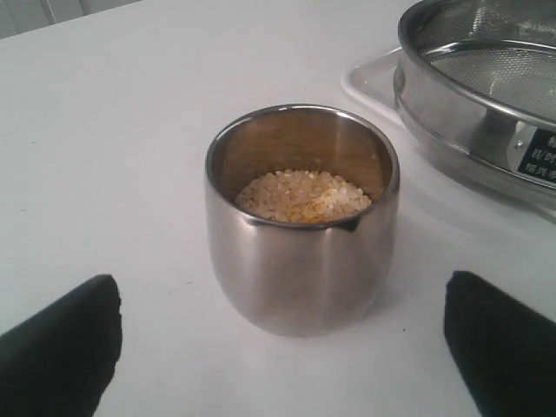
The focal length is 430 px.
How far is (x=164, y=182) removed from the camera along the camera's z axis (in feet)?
0.840

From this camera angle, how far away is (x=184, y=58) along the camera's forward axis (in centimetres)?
37.4

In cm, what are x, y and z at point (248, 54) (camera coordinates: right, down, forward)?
(-2.5, -11.9, 37.8)

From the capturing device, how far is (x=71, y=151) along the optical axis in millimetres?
280

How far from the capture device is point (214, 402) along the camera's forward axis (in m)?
0.164

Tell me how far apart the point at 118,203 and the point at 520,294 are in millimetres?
210

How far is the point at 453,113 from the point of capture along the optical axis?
222 mm

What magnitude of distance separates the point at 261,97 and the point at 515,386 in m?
0.267

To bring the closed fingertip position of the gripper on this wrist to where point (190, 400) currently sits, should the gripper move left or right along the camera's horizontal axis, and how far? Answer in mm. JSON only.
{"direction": "left", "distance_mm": 35}

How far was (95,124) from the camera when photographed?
0.302 m

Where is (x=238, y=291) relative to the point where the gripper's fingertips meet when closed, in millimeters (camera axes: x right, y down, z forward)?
(-16, 8, 46)

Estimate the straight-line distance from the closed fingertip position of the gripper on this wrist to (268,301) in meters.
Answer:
0.039

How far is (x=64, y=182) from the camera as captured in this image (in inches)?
10.10

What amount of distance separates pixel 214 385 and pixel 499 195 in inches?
7.25

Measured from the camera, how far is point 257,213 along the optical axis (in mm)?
169

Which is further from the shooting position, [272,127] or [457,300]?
[272,127]

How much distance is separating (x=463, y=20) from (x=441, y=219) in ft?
0.590

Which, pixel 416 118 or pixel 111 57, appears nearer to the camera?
pixel 416 118

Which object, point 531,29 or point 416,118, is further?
point 531,29

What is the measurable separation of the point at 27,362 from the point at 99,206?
17.5 cm

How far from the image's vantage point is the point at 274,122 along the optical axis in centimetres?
17.2

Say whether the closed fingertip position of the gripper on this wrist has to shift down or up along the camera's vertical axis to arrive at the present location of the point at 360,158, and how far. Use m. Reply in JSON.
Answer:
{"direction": "up", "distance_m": 0.044}

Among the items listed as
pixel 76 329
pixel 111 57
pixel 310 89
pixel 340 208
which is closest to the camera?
pixel 76 329

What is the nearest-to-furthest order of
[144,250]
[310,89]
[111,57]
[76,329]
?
[76,329] < [144,250] < [310,89] < [111,57]

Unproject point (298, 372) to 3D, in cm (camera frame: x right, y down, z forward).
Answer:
(0.9, 7.3, 17.2)

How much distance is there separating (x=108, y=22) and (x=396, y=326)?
40.3cm

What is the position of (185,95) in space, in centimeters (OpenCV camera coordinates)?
(-7.0, -7.2, 32.8)
